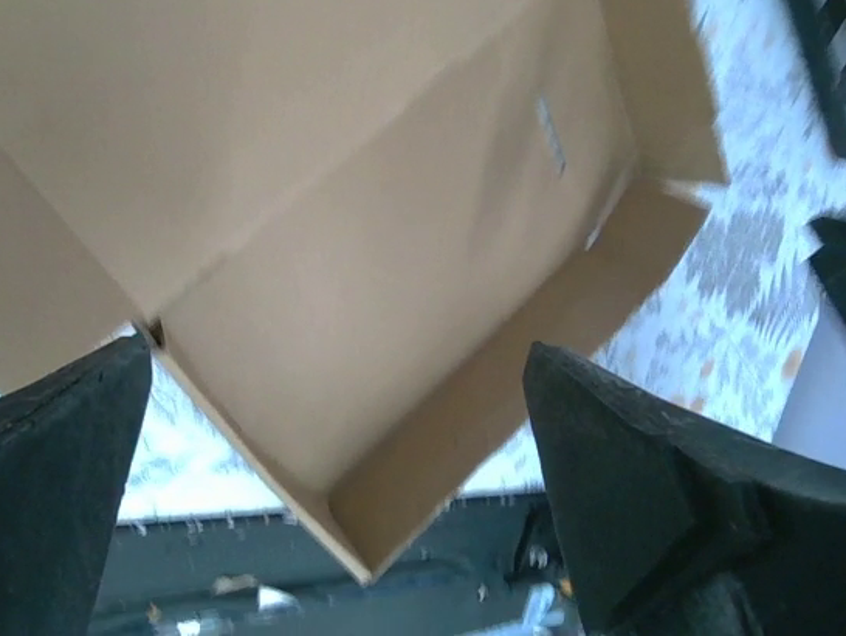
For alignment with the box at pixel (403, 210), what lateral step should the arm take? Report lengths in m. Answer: 0.033 m to the right
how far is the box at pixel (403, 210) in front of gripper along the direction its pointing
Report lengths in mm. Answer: 176 mm
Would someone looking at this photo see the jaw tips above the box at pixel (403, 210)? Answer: no
